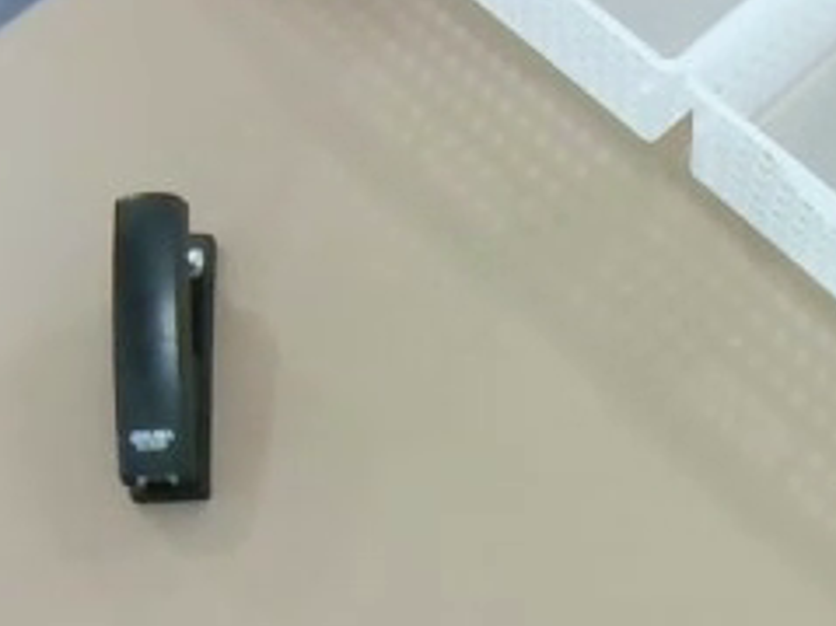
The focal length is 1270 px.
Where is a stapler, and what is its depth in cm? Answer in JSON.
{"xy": [159, 347], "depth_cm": 47.0}
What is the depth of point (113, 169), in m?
0.556
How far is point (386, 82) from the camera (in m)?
0.582
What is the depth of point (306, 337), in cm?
52.7
